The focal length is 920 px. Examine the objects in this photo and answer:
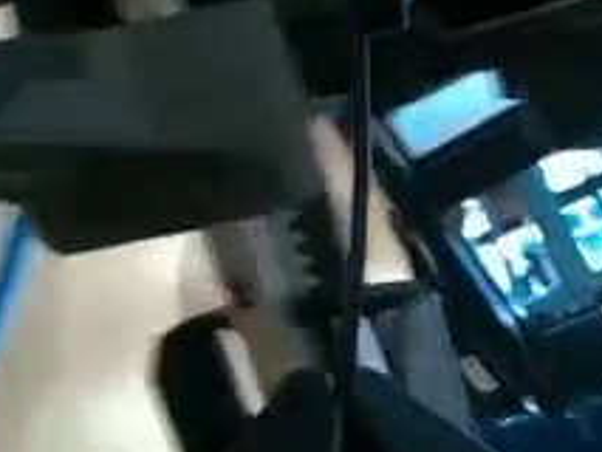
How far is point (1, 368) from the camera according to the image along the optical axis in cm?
19.0

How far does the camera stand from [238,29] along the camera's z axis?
5.03 inches

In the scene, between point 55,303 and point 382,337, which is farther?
point 55,303

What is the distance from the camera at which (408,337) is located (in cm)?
14.8

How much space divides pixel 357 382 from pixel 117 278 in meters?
0.162

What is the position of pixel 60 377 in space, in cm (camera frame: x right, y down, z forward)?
(-5.5, 3.5, 20.7)

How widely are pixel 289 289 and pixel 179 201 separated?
0.101ft

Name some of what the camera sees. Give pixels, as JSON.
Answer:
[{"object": "zip tie", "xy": [360, 165]}]

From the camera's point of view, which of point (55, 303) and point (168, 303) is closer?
point (55, 303)

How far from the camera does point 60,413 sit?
0.657ft

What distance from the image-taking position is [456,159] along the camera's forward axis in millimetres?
655

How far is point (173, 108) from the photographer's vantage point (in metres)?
0.126

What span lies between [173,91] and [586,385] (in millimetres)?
680

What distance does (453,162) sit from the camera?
25.80 inches

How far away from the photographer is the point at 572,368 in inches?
29.36

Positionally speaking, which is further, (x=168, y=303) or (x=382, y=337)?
(x=168, y=303)

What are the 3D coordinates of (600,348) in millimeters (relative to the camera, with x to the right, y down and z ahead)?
(241, 100, 744)

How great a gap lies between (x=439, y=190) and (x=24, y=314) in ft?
1.593
